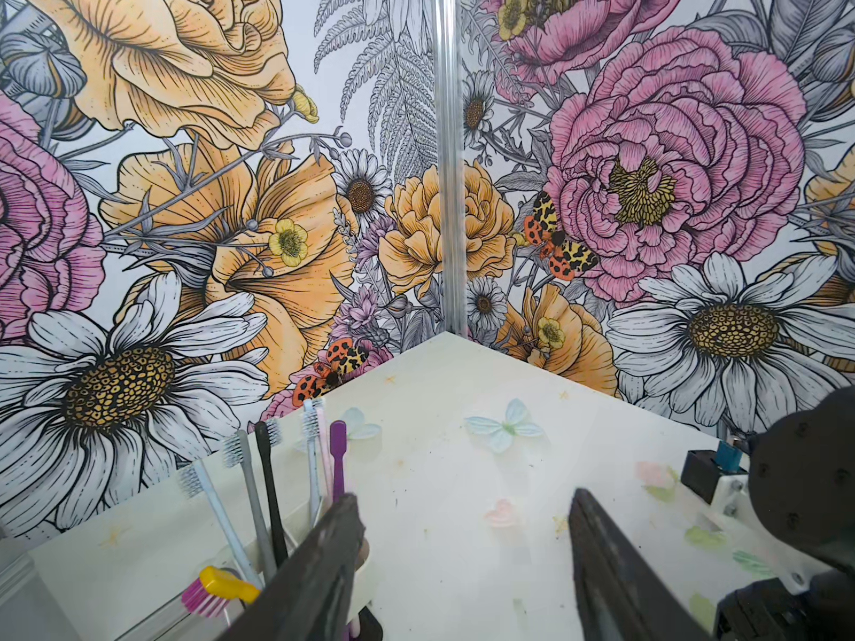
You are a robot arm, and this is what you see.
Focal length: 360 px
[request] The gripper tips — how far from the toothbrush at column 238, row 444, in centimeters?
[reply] 22.2 cm
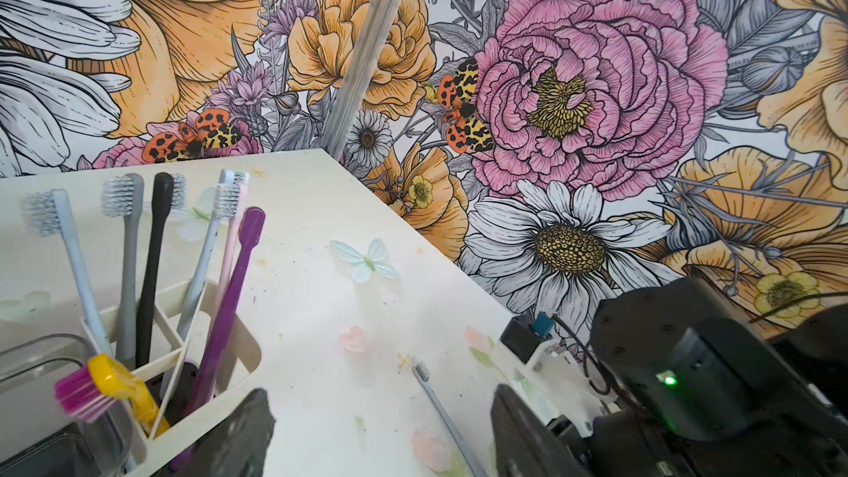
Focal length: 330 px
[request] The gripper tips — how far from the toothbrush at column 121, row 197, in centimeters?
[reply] 16.1 cm
